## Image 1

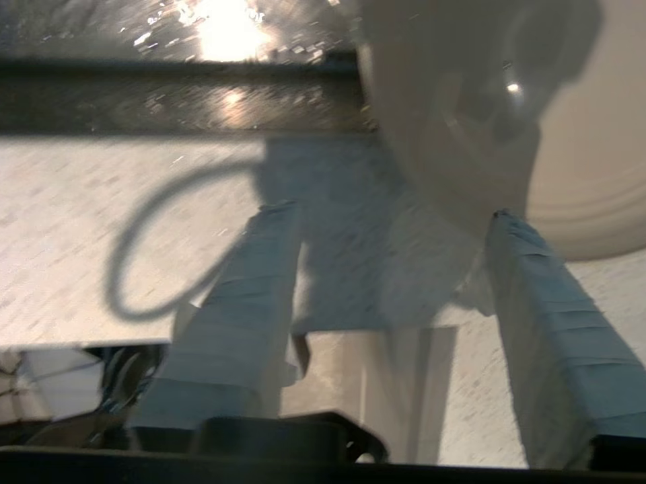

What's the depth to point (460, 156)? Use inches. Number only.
7.3
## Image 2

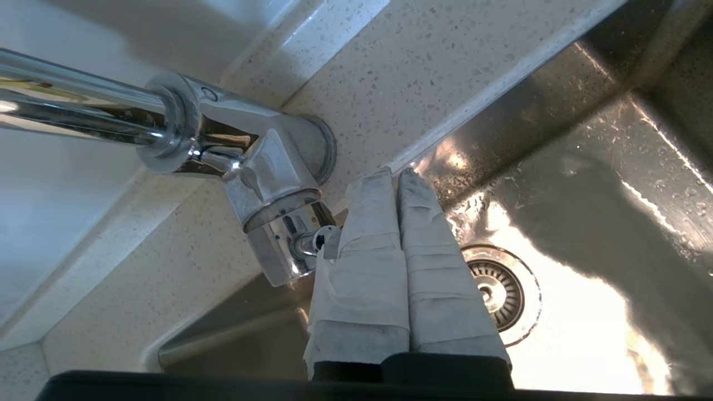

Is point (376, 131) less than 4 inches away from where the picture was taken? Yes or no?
No
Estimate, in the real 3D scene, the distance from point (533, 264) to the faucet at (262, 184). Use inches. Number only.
12.8
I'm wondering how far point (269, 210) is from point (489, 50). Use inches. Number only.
6.2
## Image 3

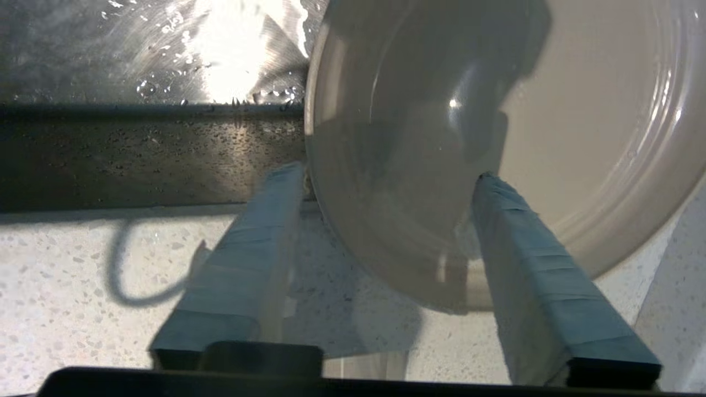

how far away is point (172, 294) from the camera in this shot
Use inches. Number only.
6.8
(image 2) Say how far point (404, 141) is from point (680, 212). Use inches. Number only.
11.6
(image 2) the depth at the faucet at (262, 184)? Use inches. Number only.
7.3
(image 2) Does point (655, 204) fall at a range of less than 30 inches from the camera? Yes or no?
Yes
